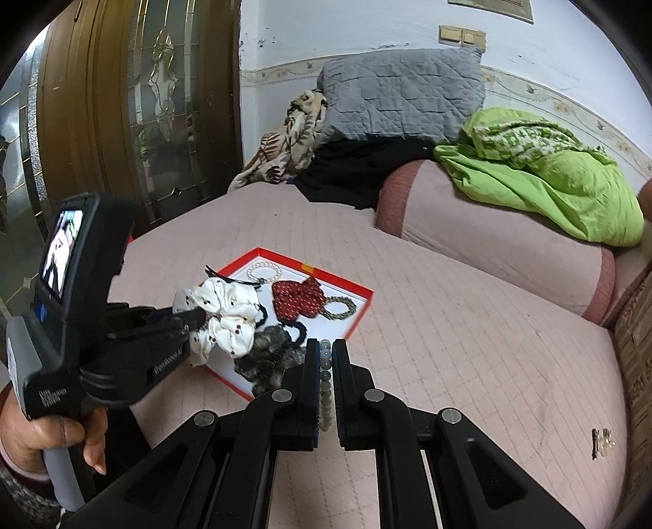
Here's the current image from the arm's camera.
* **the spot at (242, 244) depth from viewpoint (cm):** 57.6
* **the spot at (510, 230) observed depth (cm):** 48.5
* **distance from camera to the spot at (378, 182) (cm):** 70.3
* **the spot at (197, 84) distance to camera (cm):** 77.0
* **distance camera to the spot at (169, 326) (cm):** 14.8
